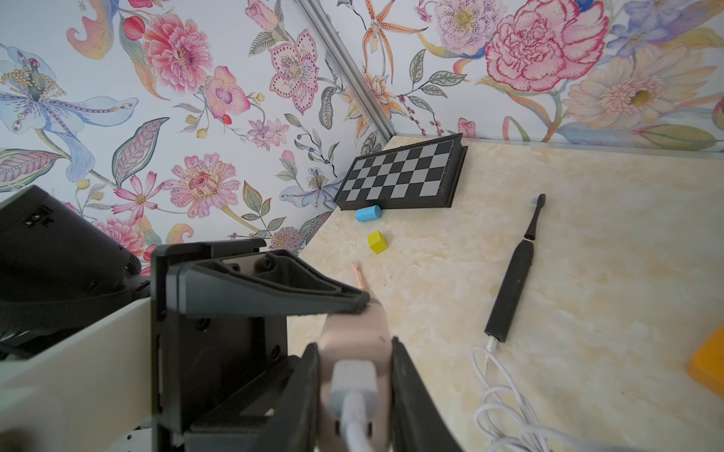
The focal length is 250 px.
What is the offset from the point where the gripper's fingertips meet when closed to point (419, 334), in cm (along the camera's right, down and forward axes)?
(10.1, 11.9, 29.5)

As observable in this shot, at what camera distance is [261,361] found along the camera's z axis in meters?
0.141

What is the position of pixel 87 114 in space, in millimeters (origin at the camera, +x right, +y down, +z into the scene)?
(-504, -180, 478)

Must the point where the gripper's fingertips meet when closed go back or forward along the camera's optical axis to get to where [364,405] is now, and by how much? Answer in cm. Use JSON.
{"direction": "back", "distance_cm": 2.8}

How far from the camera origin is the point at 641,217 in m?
0.309

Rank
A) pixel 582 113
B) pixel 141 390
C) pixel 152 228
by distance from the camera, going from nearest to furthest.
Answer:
1. pixel 141 390
2. pixel 582 113
3. pixel 152 228

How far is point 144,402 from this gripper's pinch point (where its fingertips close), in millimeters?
95

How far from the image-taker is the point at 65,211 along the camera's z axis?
0.465 ft

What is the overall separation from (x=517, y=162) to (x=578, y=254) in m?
0.192

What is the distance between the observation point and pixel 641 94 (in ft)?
1.077

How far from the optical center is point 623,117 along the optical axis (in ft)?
1.184

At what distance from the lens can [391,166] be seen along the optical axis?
0.623 m

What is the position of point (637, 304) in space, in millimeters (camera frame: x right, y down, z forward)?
(303, 88, 271)

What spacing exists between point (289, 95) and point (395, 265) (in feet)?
1.573

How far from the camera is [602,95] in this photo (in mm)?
358

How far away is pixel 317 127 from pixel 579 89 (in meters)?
0.555

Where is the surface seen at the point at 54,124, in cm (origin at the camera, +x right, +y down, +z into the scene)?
(-54.6, -15.7, 46.0)

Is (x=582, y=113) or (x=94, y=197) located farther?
(x=94, y=197)

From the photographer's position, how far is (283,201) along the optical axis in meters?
0.718

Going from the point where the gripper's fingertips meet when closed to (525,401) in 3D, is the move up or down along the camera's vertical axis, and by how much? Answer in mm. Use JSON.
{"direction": "down", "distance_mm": 140}

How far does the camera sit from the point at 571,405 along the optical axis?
10.17 inches

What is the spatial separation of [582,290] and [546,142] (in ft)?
0.925

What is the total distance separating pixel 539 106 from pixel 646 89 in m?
0.126

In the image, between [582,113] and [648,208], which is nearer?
[648,208]

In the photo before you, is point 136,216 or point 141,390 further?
point 136,216

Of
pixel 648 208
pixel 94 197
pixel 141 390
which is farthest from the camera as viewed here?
pixel 94 197

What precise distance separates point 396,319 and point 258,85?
57.7cm
